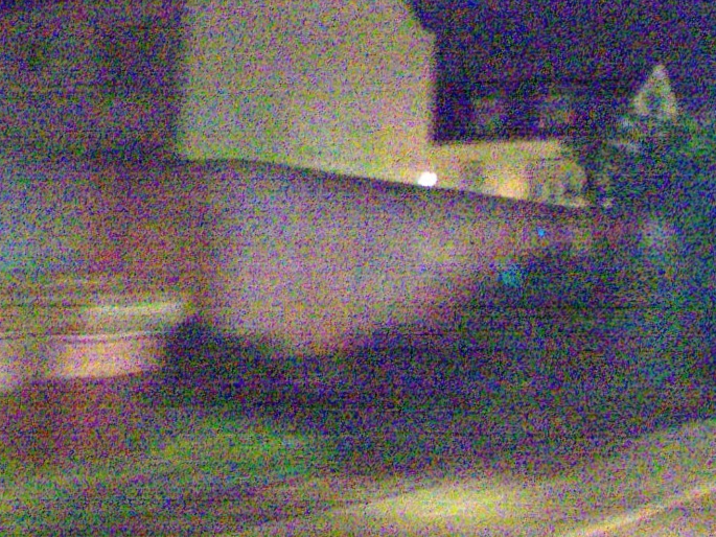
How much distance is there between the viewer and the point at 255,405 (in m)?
6.64

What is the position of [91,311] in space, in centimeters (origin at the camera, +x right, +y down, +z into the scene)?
(-129, 21, 496)

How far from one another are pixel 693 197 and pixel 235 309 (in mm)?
6655

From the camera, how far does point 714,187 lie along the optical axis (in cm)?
1239

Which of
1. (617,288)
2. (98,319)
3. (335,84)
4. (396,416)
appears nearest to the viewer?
(98,319)

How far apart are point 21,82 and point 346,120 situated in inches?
322

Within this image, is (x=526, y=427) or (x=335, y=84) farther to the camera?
(x=335, y=84)

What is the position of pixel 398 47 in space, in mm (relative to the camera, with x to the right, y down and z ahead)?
(985, -5643, 28384)

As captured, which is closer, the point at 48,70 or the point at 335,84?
the point at 48,70

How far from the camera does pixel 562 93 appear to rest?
4313cm

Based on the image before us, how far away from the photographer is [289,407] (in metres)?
6.75

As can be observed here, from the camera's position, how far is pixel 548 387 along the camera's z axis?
353 inches

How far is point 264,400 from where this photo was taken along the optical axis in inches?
265

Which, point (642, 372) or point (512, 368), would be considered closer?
point (512, 368)

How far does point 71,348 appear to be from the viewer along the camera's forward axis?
16.4 ft

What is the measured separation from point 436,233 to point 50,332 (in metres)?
4.76

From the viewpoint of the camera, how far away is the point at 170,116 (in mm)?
21946

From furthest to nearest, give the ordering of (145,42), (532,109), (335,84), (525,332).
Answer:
(532,109), (335,84), (145,42), (525,332)

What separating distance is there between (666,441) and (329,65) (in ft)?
61.2

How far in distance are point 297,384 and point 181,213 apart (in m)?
1.40

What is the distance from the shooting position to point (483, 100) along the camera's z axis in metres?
44.8

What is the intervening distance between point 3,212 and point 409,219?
373 cm

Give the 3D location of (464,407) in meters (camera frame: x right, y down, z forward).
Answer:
(0.72, 0.96, 7.82)
